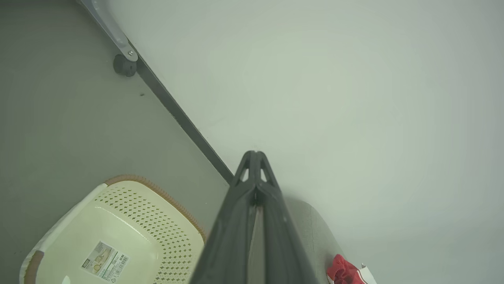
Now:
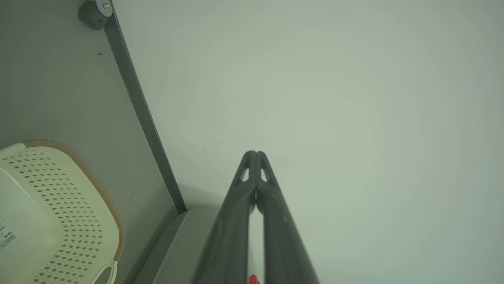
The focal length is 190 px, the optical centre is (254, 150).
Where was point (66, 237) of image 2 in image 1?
[164, 251]
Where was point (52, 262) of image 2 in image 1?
[159, 272]
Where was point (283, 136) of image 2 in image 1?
[327, 105]
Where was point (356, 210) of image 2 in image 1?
[445, 160]
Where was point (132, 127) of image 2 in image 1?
[187, 146]
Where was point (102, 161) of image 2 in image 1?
[173, 182]
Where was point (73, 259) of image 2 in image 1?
[174, 267]
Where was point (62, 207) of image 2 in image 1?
[153, 227]
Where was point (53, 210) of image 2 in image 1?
[148, 231]
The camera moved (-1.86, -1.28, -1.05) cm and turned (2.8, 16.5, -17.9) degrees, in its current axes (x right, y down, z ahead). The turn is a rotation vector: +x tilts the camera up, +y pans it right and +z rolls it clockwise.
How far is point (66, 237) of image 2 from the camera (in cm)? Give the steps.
In image 1: (164, 251)
Lens distortion: too large to triangulate
Depth ~ 39.6 cm
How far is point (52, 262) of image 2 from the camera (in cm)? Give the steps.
In image 1: (159, 272)
Lens distortion: too large to triangulate
Depth ~ 36.1 cm
